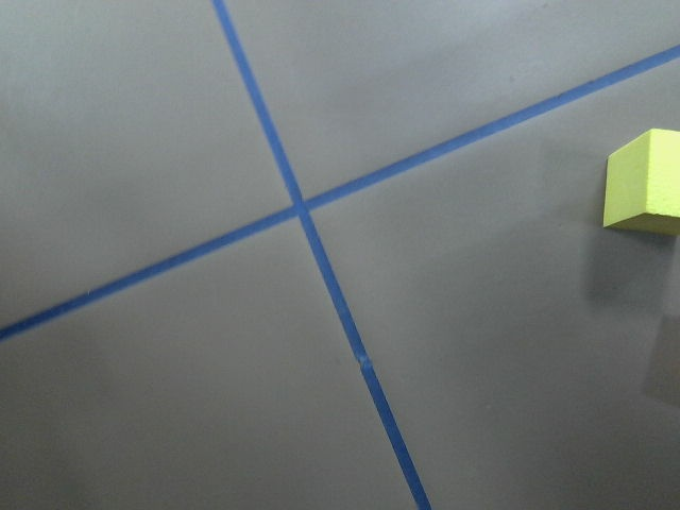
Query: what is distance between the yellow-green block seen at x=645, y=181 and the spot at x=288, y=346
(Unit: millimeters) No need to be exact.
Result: 289mm
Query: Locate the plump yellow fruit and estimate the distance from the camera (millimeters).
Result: not found
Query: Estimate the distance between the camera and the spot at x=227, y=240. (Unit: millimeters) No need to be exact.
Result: 410mm
